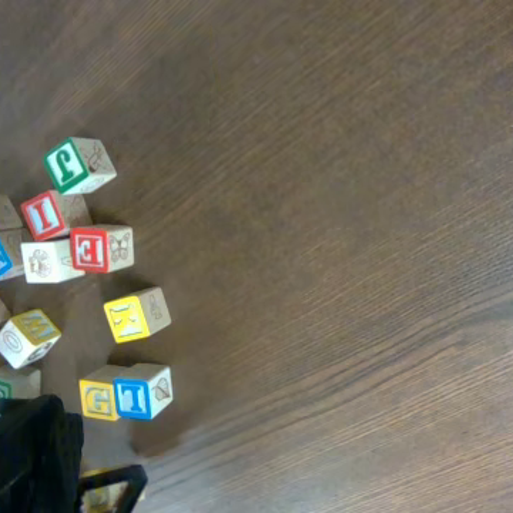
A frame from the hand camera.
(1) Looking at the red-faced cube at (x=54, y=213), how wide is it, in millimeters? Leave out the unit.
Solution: 42
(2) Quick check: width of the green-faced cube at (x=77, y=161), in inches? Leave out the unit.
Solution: 1.6
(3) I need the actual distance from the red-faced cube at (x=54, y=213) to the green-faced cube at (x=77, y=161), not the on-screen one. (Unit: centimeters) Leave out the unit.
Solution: 4.3
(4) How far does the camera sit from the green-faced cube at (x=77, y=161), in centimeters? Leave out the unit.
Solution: 31.5
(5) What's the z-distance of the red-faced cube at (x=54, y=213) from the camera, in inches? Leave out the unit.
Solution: 12.9
